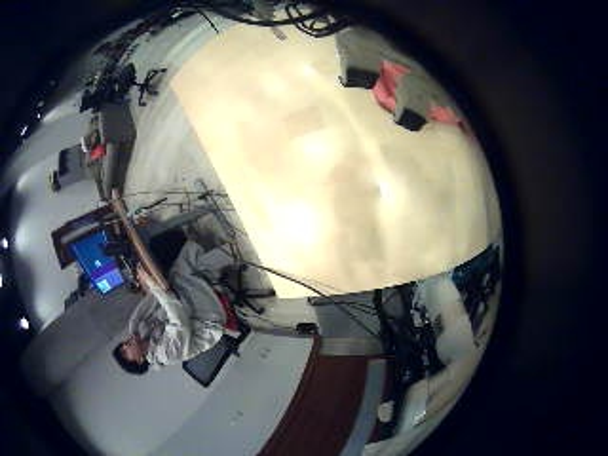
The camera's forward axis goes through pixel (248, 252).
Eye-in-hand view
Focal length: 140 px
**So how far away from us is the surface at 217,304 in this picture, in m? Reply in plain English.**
The depth is 1.009 m.

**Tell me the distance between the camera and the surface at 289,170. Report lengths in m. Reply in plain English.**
The surface at 289,170 sits about 0.227 m away.

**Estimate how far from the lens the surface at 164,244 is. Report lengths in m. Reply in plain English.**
Somewhere near 1.492 m.

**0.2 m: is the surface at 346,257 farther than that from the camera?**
yes

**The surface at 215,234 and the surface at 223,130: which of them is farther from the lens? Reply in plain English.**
The more distant is the surface at 215,234.

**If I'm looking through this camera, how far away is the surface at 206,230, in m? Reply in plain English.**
Roughly 1.514 m from the viewpoint.

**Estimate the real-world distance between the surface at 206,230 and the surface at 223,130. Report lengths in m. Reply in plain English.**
I'd say 1.336 m.

